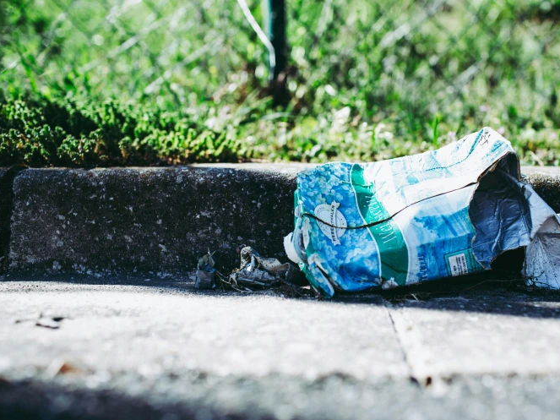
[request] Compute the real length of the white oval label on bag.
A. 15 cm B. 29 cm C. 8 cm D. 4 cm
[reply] D. 4 cm
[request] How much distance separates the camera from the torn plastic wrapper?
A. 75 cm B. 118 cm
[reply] A. 75 cm
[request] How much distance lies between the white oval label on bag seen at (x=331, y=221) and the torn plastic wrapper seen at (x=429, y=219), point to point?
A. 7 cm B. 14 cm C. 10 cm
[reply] C. 10 cm
